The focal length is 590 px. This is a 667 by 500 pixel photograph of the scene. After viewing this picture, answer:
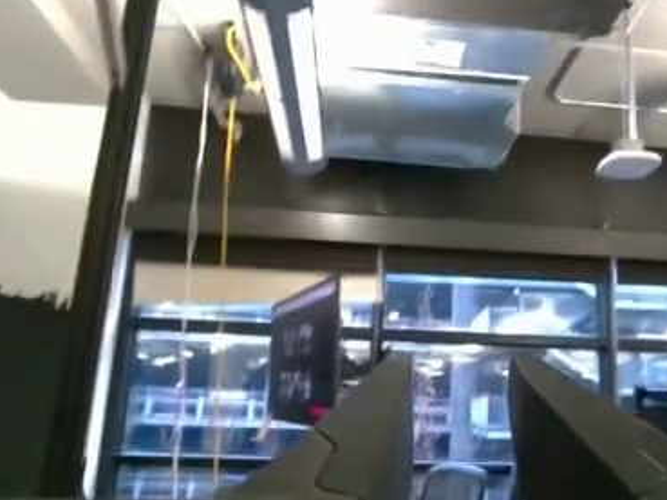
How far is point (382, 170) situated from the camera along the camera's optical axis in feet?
13.13

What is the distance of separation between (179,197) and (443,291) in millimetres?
1859

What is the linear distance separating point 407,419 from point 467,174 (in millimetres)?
4026

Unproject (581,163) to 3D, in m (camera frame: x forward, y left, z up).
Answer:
(3.959, -1.747, 0.615)

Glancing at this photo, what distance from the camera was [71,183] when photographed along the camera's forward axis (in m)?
3.79

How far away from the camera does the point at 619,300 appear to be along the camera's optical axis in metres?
3.81

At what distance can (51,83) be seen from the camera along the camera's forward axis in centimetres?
381.3

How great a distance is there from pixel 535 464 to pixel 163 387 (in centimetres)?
392.6

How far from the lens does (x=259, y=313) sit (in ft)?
12.69

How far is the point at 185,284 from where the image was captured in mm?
3954

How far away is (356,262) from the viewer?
3920 millimetres

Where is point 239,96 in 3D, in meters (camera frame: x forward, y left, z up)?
(4.065, 0.605, 1.019)

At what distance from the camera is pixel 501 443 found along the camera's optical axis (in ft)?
11.87

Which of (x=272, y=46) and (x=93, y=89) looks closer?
(x=272, y=46)

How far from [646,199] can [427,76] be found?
1.89 meters

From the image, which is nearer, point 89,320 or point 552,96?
point 89,320

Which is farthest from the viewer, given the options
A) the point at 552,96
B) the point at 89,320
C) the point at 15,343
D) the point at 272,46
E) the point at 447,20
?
the point at 552,96

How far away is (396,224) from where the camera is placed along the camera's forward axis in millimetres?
3900

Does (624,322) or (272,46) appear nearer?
(272,46)

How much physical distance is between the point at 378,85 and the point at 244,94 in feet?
3.80

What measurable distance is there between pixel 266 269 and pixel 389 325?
0.89 m

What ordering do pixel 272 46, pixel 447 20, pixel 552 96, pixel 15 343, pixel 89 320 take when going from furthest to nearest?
pixel 552 96, pixel 15 343, pixel 447 20, pixel 272 46, pixel 89 320

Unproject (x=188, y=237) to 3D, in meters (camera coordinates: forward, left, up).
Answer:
(4.011, 0.928, 0.078)
